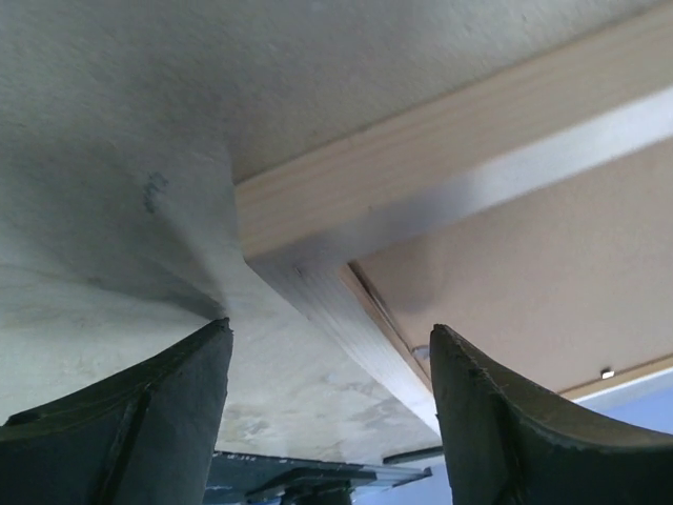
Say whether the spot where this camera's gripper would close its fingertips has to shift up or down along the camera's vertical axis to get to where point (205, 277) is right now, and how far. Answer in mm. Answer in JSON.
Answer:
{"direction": "up", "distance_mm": 19}

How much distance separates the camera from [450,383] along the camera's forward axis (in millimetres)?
113

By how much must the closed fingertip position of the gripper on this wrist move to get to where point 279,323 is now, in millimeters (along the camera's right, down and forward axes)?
(-18, 0, 12)

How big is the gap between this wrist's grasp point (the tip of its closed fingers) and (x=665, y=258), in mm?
137

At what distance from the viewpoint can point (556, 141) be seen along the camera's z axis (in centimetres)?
8.2

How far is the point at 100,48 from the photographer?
71 millimetres

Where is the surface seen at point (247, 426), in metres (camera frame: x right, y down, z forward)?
(-0.051, 0.100, 0.260)

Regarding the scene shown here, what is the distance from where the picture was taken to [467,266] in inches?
5.65

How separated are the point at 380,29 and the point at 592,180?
0.265 ft

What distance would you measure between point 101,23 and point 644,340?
12.75 inches

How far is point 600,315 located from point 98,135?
0.724ft

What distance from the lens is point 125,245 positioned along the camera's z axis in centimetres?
11.0

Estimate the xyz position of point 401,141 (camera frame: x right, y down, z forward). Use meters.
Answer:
(0.013, -0.022, 0.091)

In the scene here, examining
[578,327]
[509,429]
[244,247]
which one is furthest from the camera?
[578,327]

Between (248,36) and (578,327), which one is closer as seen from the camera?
(248,36)

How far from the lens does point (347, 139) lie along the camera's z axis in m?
0.096

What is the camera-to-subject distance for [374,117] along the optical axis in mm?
93

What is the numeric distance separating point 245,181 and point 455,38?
5.1cm

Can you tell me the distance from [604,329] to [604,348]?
4.1 cm

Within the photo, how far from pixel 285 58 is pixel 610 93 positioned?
5.9cm

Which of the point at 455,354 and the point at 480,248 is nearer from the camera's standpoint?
the point at 455,354

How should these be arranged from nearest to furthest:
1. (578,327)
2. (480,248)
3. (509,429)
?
(509,429) → (480,248) → (578,327)

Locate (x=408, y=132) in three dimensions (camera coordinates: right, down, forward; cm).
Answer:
(1.5, -2.4, 9.1)

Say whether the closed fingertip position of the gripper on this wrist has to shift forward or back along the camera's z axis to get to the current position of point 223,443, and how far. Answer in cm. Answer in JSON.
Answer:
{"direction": "forward", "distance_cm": 12.9}

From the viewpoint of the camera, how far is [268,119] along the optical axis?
0.088m

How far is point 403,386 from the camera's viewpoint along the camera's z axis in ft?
0.616

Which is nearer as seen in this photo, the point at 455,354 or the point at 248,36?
the point at 248,36
